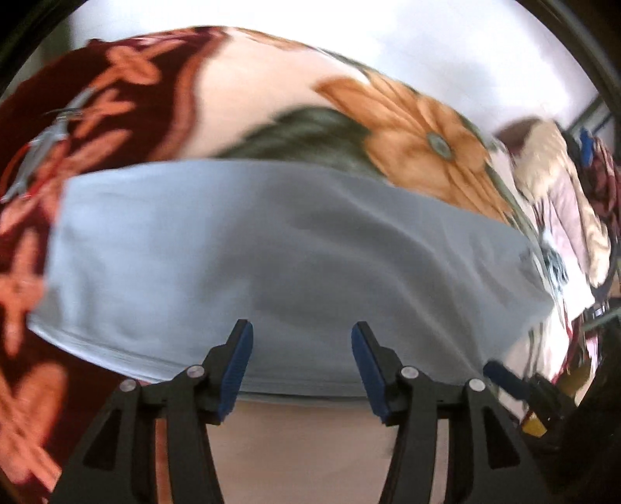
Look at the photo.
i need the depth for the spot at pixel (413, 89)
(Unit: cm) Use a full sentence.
Looking through the camera, the spot at pixel (413, 89) is about 38.9 cm away.
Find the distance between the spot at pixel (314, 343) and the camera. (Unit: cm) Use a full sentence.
The camera sees the spot at pixel (314, 343) at a depth of 13.9 cm.
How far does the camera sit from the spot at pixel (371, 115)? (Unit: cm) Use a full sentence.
Relative to the camera, the spot at pixel (371, 115) sits at a depth of 31.5 cm.
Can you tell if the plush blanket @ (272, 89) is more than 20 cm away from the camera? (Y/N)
Y
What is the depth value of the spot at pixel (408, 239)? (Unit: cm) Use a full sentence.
Along the camera's viewing axis, the spot at pixel (408, 239) is 19.6 cm out.
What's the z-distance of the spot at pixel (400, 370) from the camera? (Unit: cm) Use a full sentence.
The camera's distance to the spot at pixel (400, 370) comes out to 7.7 cm.
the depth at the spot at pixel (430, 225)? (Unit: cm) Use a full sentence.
From the viewpoint of this photo, the spot at pixel (430, 225) is 21.4 cm away.
